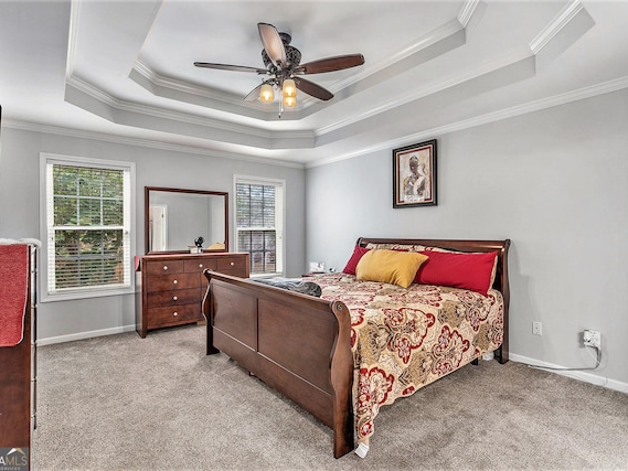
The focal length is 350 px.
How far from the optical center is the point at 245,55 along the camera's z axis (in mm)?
2980

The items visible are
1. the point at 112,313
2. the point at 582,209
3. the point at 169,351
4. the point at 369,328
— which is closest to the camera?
the point at 369,328

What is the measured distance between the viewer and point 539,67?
254 centimetres

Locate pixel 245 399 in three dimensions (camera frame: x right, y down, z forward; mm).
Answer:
(-478, 1148, 2473)

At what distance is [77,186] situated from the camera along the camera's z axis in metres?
3.92

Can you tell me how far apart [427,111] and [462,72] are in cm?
47

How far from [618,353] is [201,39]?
3.93 metres

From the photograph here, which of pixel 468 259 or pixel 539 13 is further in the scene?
pixel 468 259

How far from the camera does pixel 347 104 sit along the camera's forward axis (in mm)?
3685

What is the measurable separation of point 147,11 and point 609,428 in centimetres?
370

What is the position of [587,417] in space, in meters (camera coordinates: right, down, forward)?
(1.73, 1.15, 2.26)

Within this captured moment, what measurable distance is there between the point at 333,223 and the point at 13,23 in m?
4.01

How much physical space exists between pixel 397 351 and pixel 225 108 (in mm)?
3135

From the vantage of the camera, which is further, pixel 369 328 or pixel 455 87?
pixel 455 87

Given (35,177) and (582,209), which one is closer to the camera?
(582,209)

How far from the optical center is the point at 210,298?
11.0 ft

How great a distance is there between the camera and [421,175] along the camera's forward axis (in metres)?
4.03

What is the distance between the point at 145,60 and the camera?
9.93ft

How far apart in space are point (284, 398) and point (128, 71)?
2842mm

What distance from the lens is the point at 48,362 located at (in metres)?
3.16

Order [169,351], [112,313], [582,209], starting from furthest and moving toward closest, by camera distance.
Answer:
[112,313] → [169,351] → [582,209]

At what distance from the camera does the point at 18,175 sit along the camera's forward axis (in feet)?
11.7

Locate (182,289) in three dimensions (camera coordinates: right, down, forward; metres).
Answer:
(-1.55, 0.64, 4.17)
